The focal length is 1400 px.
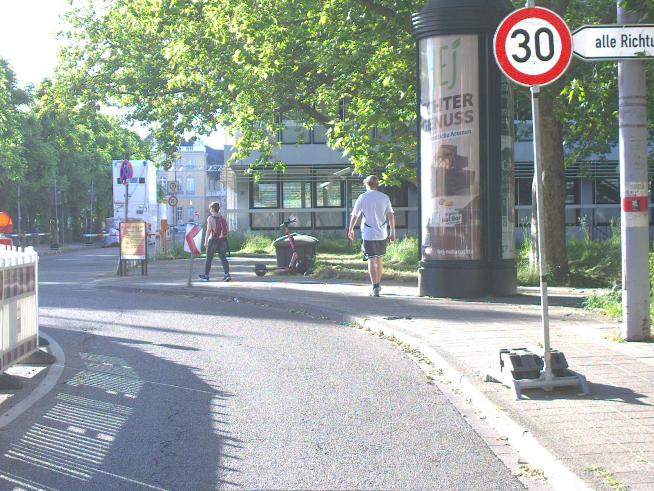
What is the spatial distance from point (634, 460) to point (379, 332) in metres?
9.46

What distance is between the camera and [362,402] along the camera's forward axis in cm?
1126

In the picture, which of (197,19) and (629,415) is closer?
(629,415)

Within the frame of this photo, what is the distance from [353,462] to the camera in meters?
8.62

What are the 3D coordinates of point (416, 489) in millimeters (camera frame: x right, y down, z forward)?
(491, 1327, 7694)

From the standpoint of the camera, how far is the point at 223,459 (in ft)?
28.1

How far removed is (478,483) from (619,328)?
26.3ft

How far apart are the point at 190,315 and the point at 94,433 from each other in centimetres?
1043

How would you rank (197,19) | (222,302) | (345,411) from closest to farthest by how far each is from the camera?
(345,411) < (222,302) < (197,19)

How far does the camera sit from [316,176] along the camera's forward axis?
6039 centimetres

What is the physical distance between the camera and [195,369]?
44.2 feet

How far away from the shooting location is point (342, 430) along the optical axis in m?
9.93

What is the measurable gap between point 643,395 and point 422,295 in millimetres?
11448

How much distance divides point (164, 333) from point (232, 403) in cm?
639

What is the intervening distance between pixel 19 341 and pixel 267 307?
911 cm

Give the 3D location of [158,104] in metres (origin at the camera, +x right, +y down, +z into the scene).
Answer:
(-5.88, -4.89, 48.68)

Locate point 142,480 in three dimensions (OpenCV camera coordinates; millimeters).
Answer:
(-1050, 1324, 7940)

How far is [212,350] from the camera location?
15243mm

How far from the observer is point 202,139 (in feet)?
155

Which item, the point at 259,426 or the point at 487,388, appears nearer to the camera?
the point at 259,426

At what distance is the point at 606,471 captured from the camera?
7.55 m

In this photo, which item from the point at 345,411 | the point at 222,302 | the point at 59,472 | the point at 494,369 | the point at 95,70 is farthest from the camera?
the point at 95,70

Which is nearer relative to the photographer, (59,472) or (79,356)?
(59,472)
